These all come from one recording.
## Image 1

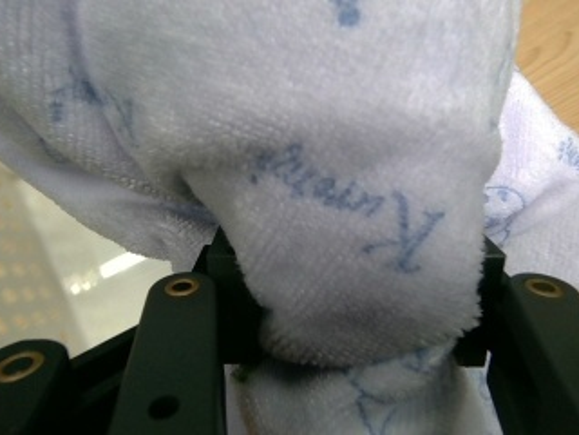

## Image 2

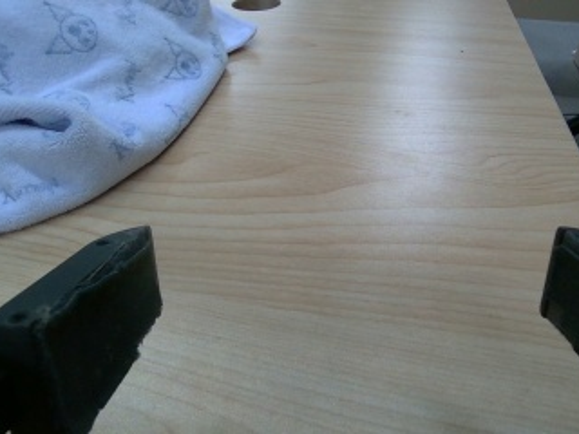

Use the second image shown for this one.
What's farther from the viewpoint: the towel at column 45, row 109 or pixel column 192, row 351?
The towel at column 45, row 109.
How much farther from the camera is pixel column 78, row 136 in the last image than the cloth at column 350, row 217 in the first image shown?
0.12 meters.
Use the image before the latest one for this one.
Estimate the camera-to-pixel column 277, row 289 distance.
Approximately 0.07 meters.
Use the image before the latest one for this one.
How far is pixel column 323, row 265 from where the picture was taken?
Approximately 0.07 meters.
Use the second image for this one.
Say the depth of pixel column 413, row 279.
Approximately 0.15 meters.
